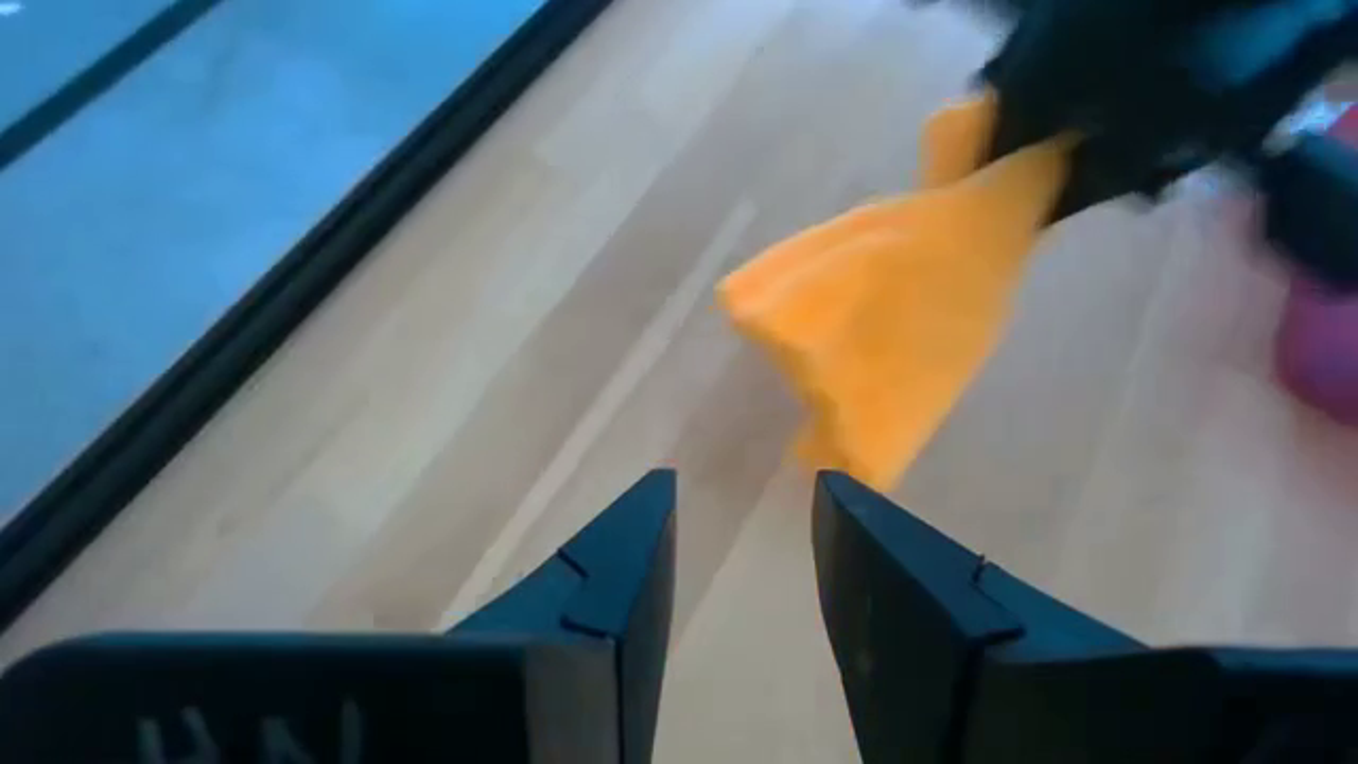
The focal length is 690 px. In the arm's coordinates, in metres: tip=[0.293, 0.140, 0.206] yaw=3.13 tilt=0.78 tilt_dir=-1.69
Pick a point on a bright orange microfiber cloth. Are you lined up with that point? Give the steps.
Bright orange microfiber cloth: pixel (871, 300)
Going straight down, the gripper lands at: (660, 634)
Offset right in the picture ~ 0.070 m
Offset up in the picture ~ 0.108 m
Picture right, in the arm's axes = (cos(yaw), sin(yaw)) = (cos(3.13), sin(3.13)) = (-1.000, 0.012)
Picture up, in the arm's axes = (-sin(yaw), cos(yaw)) = (-0.012, -1.000)
Move = offset right * picture right + offset up * picture up = 0.070 * (-1.000, 0.012) + 0.108 * (-0.012, -1.000) = (-0.071, -0.107) m
Goal = tip + move = (0.293, 0.140) + (-0.071, -0.107) = (0.222, 0.033) m
Length of the move = sqrt((-0.071)**2 + (-0.107)**2) = 0.128 m
Lined up (within 0.02 m)? 0.128 >= 0.02, so no
